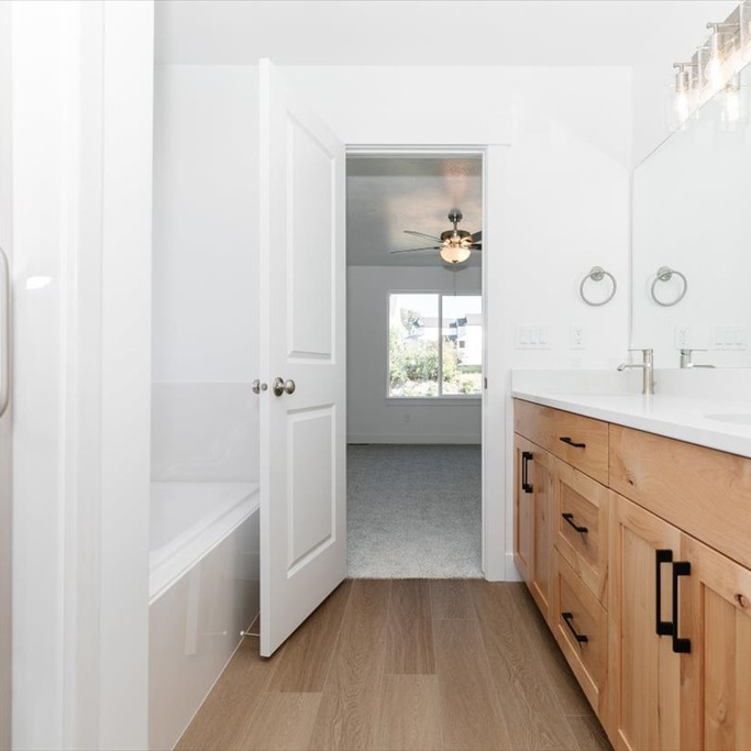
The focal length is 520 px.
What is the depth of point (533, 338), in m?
2.344
